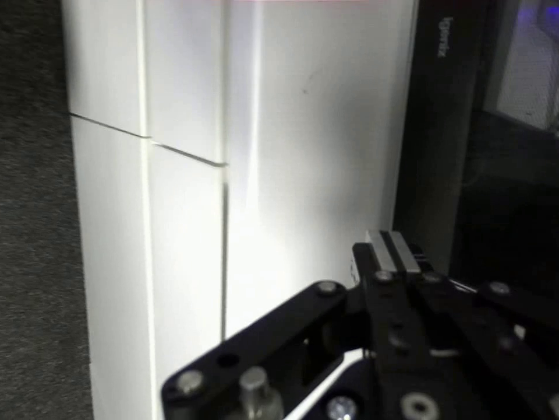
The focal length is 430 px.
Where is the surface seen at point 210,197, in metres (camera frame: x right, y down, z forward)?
(-0.050, -0.009, 0.321)

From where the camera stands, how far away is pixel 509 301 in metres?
0.12

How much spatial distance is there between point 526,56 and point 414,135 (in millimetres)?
95

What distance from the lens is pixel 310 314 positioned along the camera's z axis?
108mm

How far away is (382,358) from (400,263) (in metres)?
0.06

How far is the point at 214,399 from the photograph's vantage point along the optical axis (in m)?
0.08

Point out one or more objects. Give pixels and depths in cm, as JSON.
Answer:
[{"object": "door", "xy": [541, 174], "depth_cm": 24.0}]

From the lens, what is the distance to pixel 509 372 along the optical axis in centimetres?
8.3

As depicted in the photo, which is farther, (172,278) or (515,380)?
(172,278)

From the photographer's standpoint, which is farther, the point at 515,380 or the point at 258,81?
the point at 258,81

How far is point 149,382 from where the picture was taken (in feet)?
1.70

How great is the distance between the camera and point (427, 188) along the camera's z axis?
1.026 ft

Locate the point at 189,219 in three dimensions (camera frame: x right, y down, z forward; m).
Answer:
(-0.074, 0.008, 0.364)

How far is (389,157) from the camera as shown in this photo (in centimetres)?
32.9

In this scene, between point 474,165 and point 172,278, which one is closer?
point 474,165

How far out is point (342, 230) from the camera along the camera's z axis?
0.32m

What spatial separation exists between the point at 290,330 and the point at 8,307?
958 mm

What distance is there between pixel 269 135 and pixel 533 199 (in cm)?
16.5
